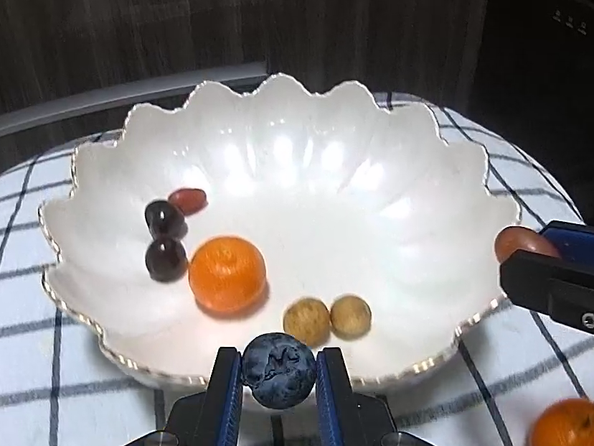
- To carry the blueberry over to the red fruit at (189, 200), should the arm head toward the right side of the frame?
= no
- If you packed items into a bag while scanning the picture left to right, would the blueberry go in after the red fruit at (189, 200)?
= yes
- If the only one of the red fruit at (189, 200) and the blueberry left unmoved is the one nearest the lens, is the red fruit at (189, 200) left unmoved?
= no
